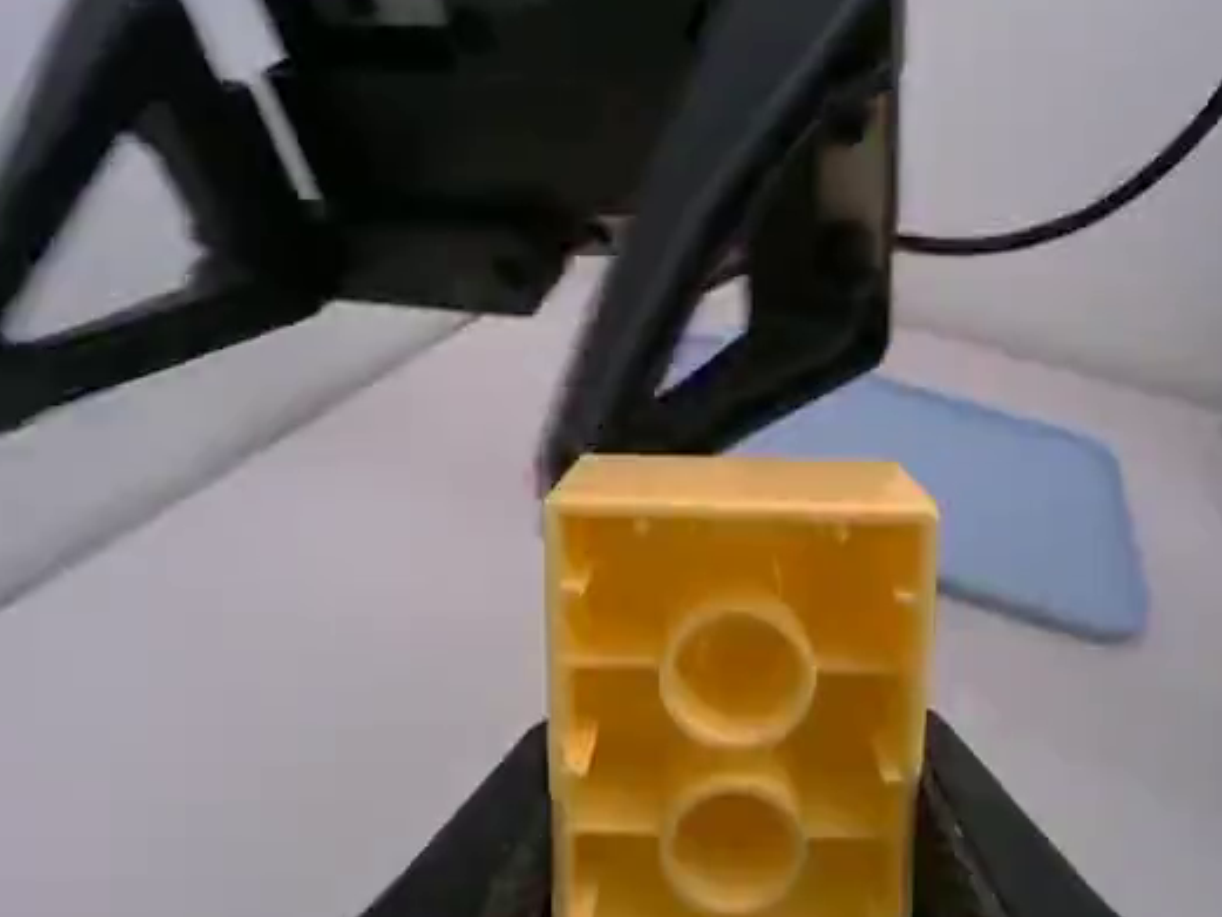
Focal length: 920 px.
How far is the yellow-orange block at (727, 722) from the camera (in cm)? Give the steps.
Actual size ≈ 3.1 cm
Endpoints: (552, 722), (922, 722)
Size in the image = 922 - 552 = 370 px
Depth = focal length · actual size / size in the image = 920 · 3.1 / 370 = 7.7 cm
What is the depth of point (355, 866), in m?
0.350
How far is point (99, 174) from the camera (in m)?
0.141
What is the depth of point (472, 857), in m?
0.065
